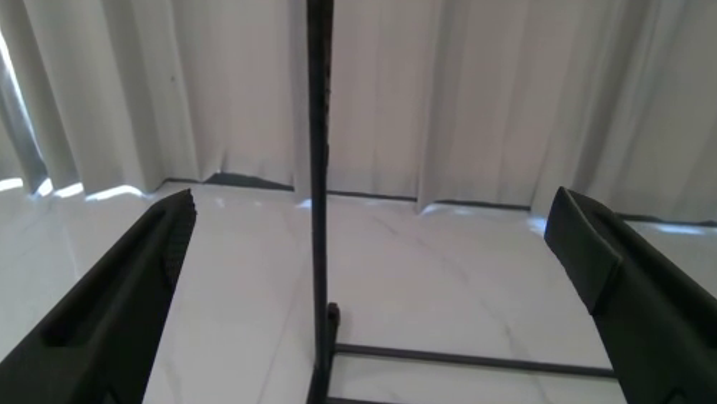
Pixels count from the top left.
| distance from camera to the surface at (364, 2) | 4.3 ft. |
| estimated 3D distance, the surface at (408, 169) to the surface at (711, 262) | 3.0 ft. |
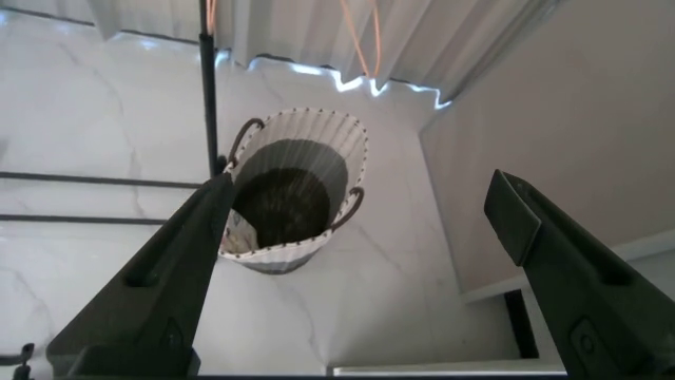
| distance from camera to the surface at (369, 71) | 5.5 ft. |
| estimated 3D distance, the surface at (347, 355) to the surface at (345, 250) | 1.2 ft. |
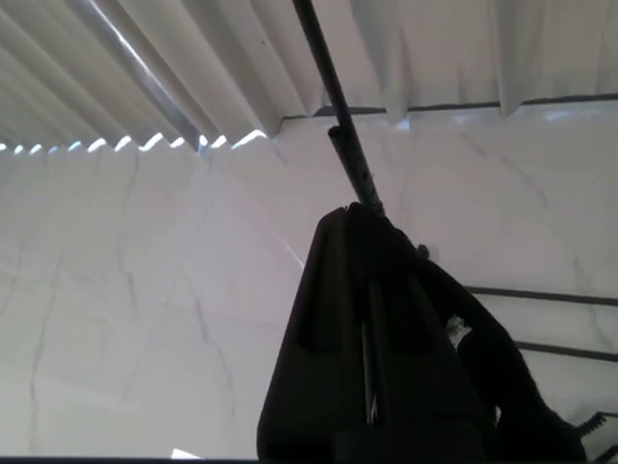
| distance from camera to the surface at (292, 264) | 4.7 ft. |
| estimated 3D distance, the surface at (99, 172) to the surface at (447, 121) | 5.5 ft. |
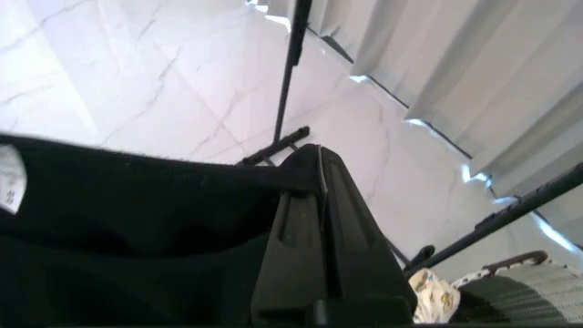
| distance from camera to the surface at (194, 15) | 5.9 ft. |
| estimated 3D distance, the surface at (110, 92) to the surface at (25, 111) | 1.1 ft. |
